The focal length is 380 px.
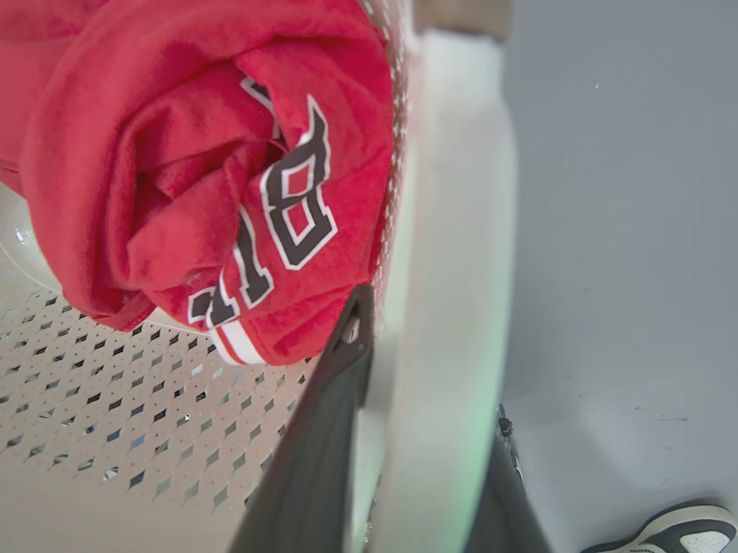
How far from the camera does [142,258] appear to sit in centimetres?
14.1

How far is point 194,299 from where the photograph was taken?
15.9cm

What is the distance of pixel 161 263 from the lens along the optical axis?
14.2 centimetres

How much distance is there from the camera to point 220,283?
0.15 meters

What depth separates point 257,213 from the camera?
14.7 centimetres
